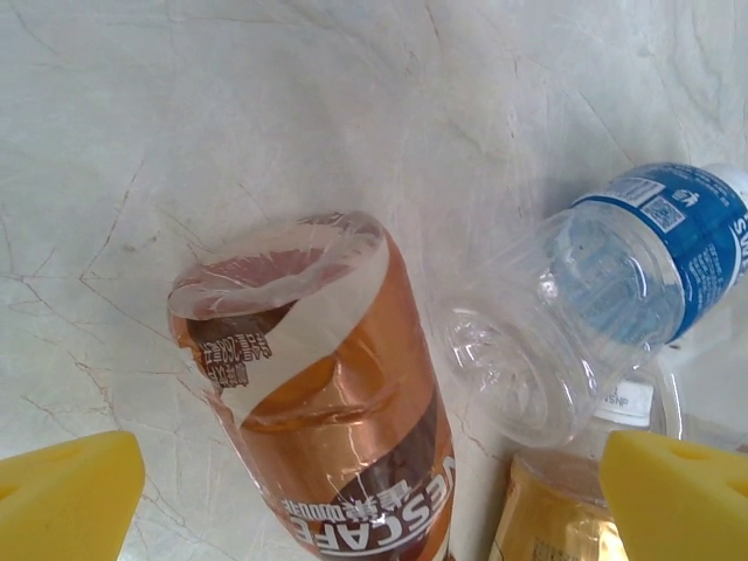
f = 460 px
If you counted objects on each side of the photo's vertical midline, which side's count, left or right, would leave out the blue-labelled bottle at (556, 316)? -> left
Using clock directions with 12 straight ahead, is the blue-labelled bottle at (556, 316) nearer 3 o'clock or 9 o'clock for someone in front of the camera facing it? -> 9 o'clock
